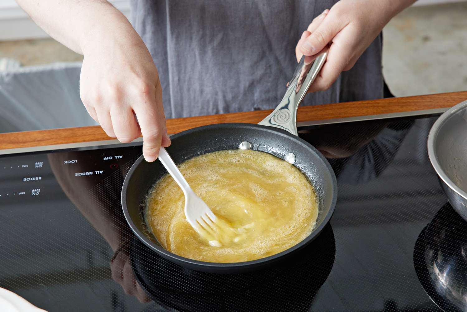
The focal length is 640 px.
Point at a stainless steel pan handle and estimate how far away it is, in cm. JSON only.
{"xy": [295, 95], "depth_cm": 70.6}
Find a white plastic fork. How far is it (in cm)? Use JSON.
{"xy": [191, 199], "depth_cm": 62.8}
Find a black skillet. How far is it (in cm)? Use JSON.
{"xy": [235, 138], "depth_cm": 70.1}
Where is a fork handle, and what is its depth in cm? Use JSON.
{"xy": [173, 170], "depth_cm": 63.3}
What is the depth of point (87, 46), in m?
0.618
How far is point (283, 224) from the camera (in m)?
0.623
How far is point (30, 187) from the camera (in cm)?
69.1
